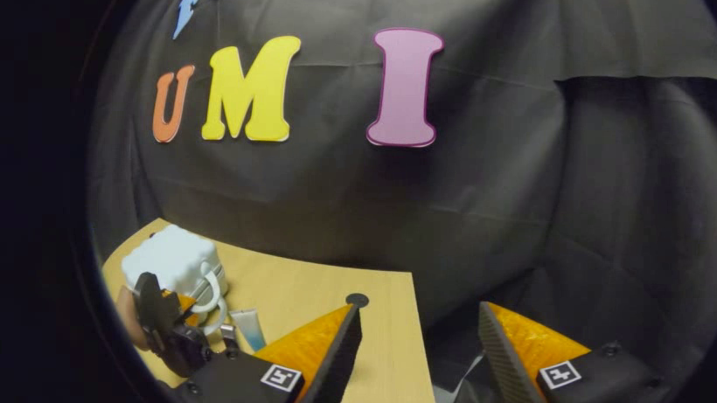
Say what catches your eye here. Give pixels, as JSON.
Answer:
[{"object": "suitcase", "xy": [170, 262]}, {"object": "tube", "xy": [249, 328]}]

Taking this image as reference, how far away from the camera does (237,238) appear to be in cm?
79.7

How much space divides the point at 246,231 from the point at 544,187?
2.822 feet

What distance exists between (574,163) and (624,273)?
13.99 inches

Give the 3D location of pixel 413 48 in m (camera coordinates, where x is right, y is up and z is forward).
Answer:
(0.114, 0.428, 0.607)

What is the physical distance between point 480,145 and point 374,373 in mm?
645

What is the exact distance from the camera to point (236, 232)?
791 mm

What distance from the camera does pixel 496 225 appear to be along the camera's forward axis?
28.36 inches

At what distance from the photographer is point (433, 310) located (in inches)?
32.13

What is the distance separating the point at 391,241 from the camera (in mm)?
759

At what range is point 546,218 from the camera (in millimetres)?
700

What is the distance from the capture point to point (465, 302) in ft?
2.62

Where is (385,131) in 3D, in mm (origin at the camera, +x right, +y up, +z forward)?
(60, 191, 670)

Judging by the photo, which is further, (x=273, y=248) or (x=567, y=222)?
(x=273, y=248)

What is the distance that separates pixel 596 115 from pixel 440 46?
44.5cm

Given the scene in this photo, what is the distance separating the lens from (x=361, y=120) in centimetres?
67.2
